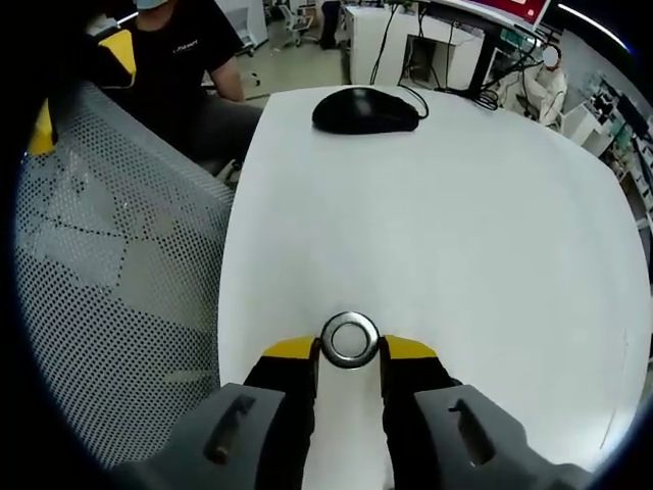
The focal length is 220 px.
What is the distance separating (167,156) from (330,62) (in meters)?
2.845

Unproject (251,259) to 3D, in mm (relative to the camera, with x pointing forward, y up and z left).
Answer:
(148, -12, 66)

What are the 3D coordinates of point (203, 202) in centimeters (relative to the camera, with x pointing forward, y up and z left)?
(15.4, 3.4, 11.7)

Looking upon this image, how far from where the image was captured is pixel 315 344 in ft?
0.325

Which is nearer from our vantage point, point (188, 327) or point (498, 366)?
point (498, 366)

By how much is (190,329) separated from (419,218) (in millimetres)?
201

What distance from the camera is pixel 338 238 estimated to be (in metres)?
0.153

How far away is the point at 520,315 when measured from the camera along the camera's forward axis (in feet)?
0.399

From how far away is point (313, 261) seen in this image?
14.6cm

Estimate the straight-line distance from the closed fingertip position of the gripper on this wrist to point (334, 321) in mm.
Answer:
18

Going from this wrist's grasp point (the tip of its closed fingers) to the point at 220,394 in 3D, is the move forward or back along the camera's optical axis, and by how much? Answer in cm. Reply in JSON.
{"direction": "back", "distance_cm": 7.7}

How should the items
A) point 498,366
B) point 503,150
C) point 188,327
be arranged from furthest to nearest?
point 503,150 → point 188,327 → point 498,366

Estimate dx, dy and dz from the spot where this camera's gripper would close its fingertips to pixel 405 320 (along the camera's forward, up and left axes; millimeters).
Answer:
(1, 6, -29)

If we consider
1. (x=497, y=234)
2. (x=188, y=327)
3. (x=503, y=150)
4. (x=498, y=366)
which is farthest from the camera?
(x=503, y=150)

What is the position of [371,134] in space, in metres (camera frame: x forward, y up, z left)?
(0.200, 0.111, -0.031)

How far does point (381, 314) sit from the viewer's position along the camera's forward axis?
13.0cm

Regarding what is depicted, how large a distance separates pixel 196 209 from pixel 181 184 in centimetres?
2.6

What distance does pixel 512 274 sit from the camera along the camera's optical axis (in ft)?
0.448

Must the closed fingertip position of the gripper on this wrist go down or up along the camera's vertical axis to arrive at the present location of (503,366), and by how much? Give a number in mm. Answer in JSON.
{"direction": "down", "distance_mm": 37}

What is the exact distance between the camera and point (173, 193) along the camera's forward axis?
128 mm

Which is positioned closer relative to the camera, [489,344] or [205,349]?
[489,344]

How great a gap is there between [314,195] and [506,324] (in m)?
0.184

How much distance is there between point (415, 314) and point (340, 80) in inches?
91.29

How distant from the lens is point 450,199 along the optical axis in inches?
6.52

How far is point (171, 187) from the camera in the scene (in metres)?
0.125

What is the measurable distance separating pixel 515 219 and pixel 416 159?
0.376 ft

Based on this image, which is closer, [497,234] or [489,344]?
[489,344]
